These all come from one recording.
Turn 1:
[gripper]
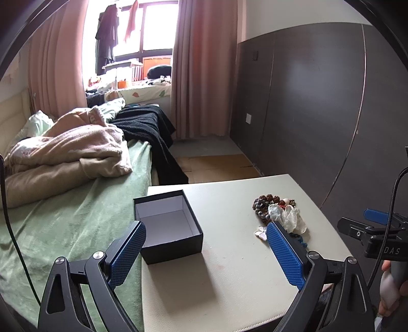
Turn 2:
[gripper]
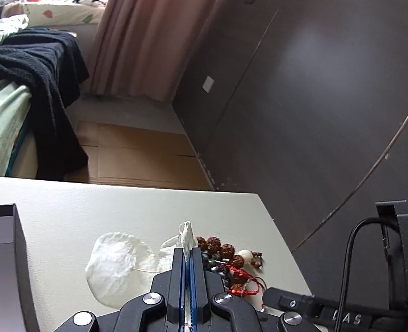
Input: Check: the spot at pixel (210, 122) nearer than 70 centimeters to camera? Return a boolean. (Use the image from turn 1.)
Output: false
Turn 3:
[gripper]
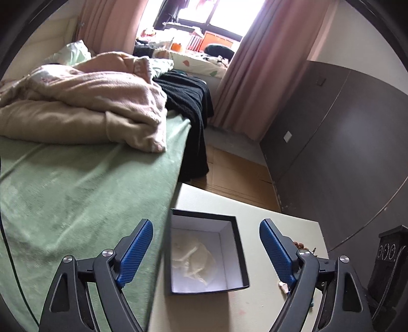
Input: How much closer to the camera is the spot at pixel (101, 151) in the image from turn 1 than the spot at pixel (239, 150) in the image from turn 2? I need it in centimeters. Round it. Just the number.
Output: 57
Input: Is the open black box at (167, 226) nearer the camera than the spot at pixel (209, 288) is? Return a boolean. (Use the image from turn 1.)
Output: false
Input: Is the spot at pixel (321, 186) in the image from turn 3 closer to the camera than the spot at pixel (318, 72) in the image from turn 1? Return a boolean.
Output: false
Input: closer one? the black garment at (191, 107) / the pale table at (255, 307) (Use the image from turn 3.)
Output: pale table
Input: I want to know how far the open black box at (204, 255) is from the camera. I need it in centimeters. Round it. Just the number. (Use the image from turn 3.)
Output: 23
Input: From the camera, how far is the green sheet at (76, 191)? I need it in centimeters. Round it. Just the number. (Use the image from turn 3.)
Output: 21
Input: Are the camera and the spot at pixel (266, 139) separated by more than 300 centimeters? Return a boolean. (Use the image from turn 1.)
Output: false
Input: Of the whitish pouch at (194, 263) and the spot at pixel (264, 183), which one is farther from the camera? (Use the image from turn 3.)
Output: spot at pixel (264, 183)
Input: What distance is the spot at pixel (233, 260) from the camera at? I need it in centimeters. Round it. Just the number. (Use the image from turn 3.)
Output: 21
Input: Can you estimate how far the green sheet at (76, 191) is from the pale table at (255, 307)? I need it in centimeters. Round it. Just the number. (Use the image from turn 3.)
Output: 37
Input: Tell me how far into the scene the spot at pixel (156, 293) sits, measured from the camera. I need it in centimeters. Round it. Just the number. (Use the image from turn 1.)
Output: 19
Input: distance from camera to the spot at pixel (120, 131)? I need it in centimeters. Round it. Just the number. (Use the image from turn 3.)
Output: 30
